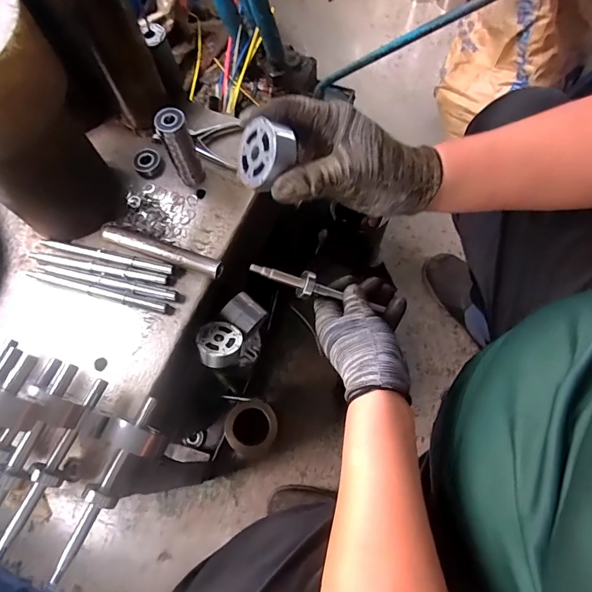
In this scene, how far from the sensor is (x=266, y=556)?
369mm

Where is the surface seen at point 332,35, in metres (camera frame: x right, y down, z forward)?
(0.101, -0.728, 1.194)

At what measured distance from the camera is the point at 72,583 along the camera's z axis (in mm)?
747

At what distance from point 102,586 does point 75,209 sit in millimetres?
675

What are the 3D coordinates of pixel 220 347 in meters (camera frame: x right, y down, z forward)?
(-0.084, 0.057, 0.473)

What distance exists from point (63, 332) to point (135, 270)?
100mm

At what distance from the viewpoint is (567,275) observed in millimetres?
490

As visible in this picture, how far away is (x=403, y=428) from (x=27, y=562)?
775mm

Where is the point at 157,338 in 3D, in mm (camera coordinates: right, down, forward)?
(-146, 45, 452)

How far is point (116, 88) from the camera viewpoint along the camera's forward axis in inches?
19.40

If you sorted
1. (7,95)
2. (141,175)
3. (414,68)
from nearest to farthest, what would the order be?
(7,95) → (141,175) → (414,68)

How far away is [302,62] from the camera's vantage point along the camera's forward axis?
698 millimetres

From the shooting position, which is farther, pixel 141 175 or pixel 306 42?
pixel 306 42

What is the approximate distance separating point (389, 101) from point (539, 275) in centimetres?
72.5

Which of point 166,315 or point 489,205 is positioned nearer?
point 489,205

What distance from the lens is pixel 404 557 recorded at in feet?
1.06

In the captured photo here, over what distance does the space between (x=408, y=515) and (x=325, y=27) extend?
1.27 meters

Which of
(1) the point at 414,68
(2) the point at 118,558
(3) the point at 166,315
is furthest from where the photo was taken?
(1) the point at 414,68

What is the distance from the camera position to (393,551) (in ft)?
1.06

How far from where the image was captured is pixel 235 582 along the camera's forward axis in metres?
0.34

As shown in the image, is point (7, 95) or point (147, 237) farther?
point (147, 237)

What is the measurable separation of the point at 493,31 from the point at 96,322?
3.030 ft

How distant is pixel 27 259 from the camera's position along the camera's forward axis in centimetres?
48.9
